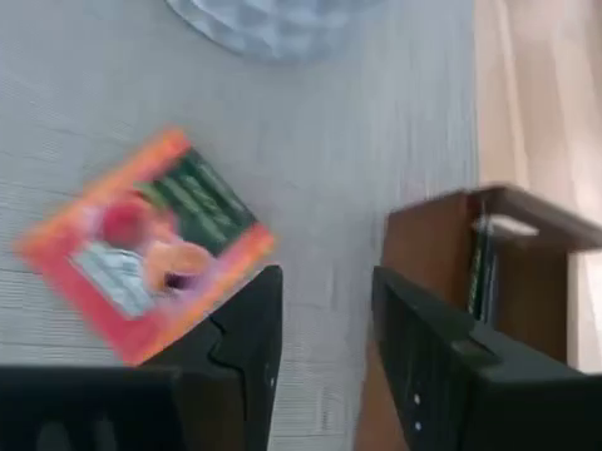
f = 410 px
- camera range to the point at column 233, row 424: 6.2cm
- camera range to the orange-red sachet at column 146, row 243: 15.9cm
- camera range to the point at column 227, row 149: 18.4cm
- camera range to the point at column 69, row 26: 16.2cm
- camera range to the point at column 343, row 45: 22.5cm
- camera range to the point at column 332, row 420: 18.3cm
